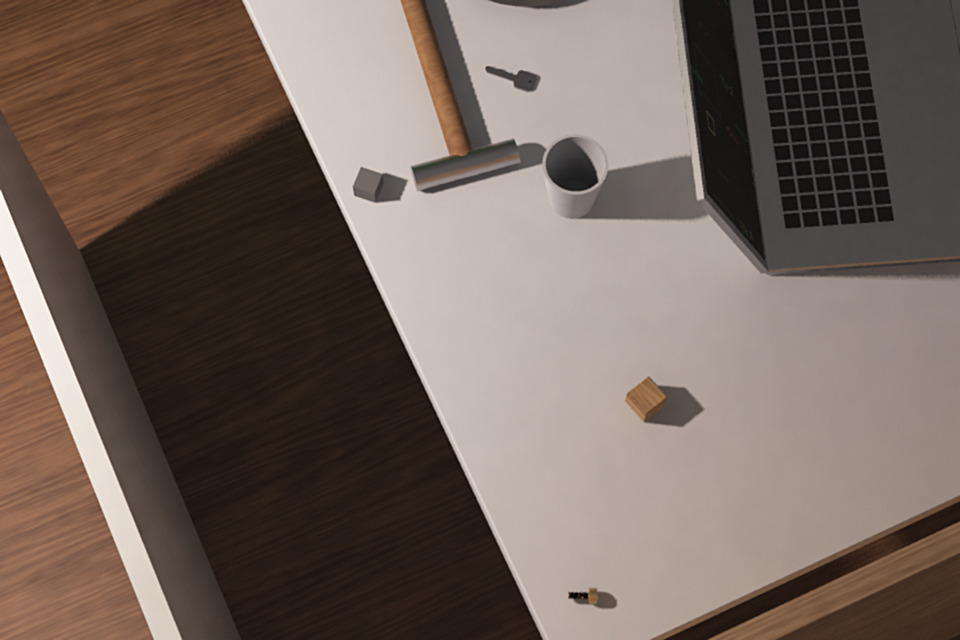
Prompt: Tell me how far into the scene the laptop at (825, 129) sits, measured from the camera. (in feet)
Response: 6.2 feet.

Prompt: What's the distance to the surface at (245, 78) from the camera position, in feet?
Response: 8.6 feet.

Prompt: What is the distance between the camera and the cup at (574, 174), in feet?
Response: 6.2 feet.

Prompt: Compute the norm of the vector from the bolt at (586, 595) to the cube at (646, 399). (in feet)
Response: 0.7 feet.

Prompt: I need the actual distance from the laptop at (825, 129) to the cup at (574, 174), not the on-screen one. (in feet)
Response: 0.9 feet.

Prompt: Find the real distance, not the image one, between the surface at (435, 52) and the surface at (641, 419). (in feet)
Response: 1.5 feet.

